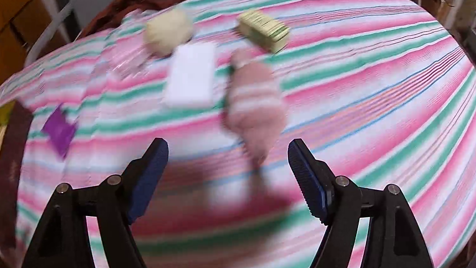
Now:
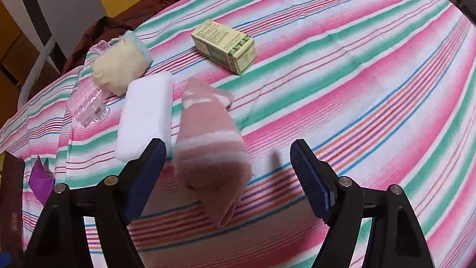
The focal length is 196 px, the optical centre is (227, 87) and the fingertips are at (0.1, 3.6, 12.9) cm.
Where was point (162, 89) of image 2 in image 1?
[211, 55]
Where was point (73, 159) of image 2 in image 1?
[105, 107]
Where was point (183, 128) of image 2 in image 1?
[234, 85]
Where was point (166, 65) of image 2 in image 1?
[208, 38]
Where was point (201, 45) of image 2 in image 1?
[243, 27]
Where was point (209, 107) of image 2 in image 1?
[255, 72]
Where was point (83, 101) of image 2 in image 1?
[122, 57]
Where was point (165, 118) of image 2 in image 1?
[212, 78]
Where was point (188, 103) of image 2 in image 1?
[239, 66]
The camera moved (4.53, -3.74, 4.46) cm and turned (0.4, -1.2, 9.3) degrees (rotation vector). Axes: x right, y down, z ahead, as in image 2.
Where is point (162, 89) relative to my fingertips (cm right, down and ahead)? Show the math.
Match in image 1: (211, 55)
Lens distortion: small
With the camera's turn undone = (211, 55) rotated by (-0.4, 1.2, -9.3) degrees = (210, 59)
Disparity in x = 210 - 162 = 48 px
Pixels from centre = 210 - 227 = -17 px
Depth = (focal length * move right - pixels from centre * move ahead) / disparity = (196 * 4.53 - (-17) * 4.46) / 48 = (887.88 - (-75.82)) / 48 = 963.7 / 48 = 20.1 cm
Right of the camera = (x - centre x) * depth / focal length = (162 - 227) * 20.1 / 196 = -6.7 cm
Down from the camera = (y - centre y) * depth / focal length = (89 - 87) * 20.1 / 196 = 0.2 cm
Offset = (right, down, depth) - fingertips = (-6.7, 0.2, 20.1) - (0.1, 3.6, 12.9) = (-6.8, -3.4, 7.2) cm
Would closing now pinch that exact spot? no
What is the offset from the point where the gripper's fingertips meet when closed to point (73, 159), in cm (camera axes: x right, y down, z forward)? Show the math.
Match in image 1: (105, 107)
Lens distortion: too large to triangulate
Estimated depth: about 17.4 cm
Right of the camera: about -18.9 cm
Down from the camera: about 8.9 cm
Offset = (right, down, depth) - fingertips = (-18.9, 8.9, 17.4) - (0.1, 3.6, 12.9) = (-19.0, 5.3, 4.5) cm
Would closing now pinch that exact spot? no
